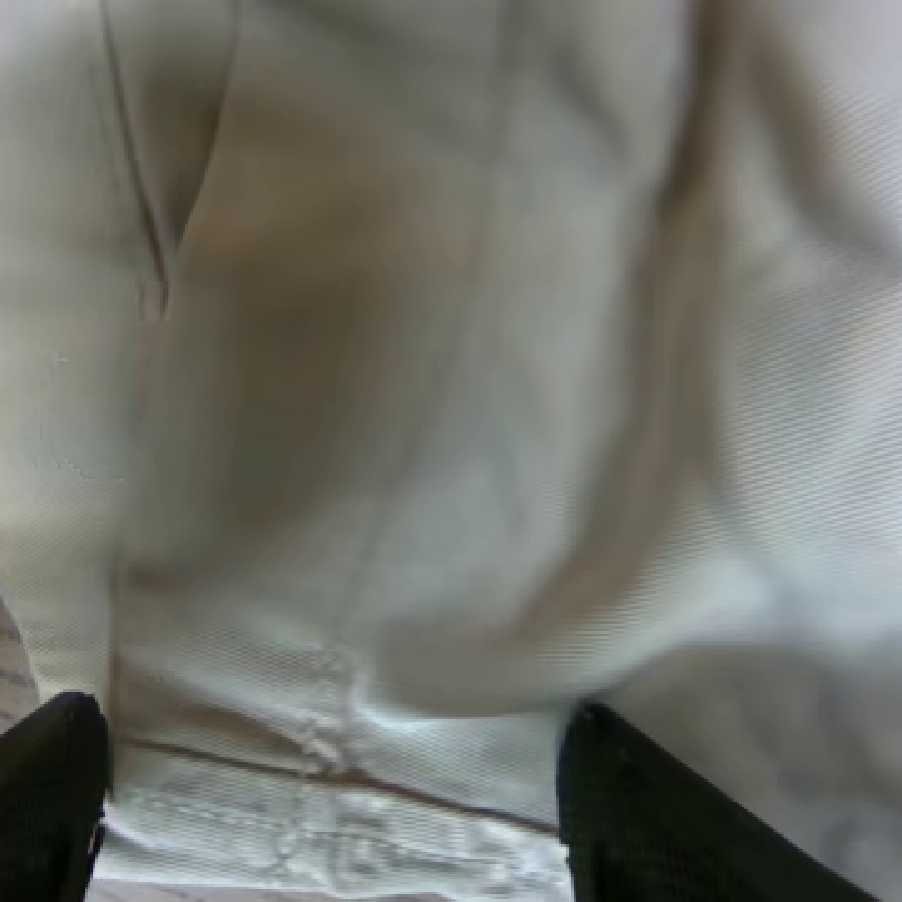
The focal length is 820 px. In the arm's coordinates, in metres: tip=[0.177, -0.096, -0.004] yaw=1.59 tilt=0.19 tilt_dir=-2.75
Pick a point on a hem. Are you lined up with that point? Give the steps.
Hem: at (336, 803)
Going straight down, the gripper lands at: (332, 730)
Error right in the image ≈ 0.001 m
Error up in the image ≈ -0.010 m
Image right, in the arm's axes = (cos(yaw), sin(yaw)) = (cos(1.59), sin(1.59)) = (-0.019, 1.000)
Image up, in the arm's axes = (-sin(yaw), cos(yaw)) = (-1.000, -0.019)
Move = error right × image right + error up × image up = 0.001 × (-0.019, 1.000) + (-0.010) × (-1.000, -0.019) = (0.010, 0.001) m
New position = tip + move = (0.177, -0.096) + (0.010, 0.001) = (0.187, -0.095) m
Length of the move = √(0.010² + 0.001²) = 0.010 m
Lined up (within 0.02 m)? 0.010 < 0.02, so yes
